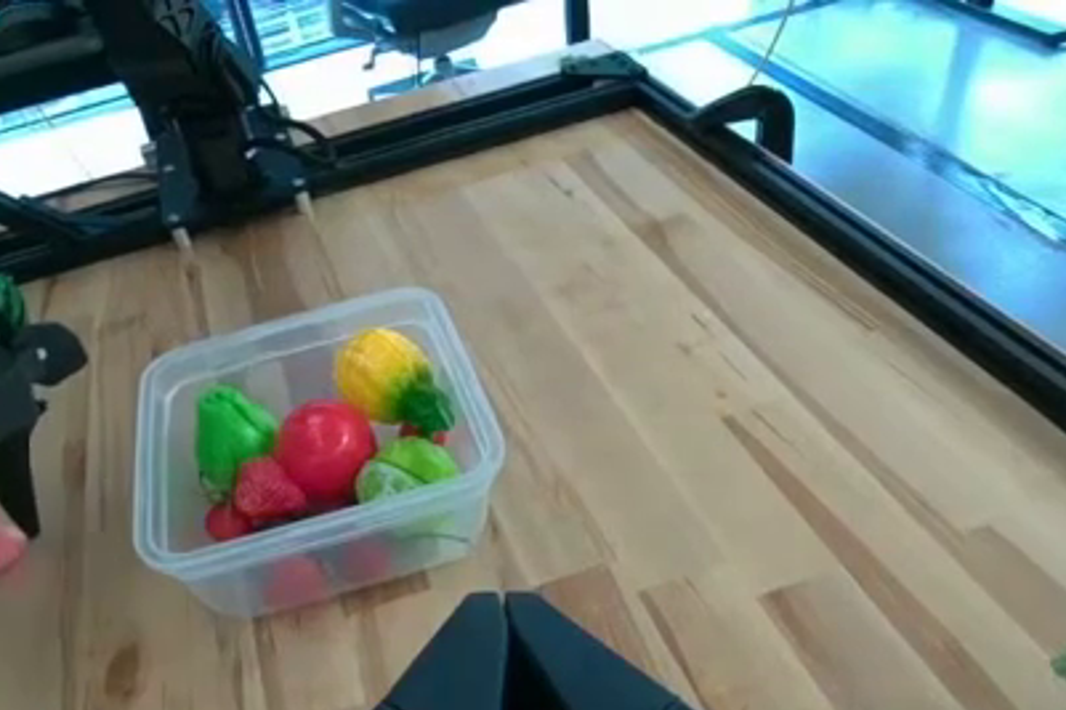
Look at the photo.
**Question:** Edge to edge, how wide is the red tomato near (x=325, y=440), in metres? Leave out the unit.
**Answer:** 0.047

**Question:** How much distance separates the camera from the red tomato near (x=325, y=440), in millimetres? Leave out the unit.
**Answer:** 432

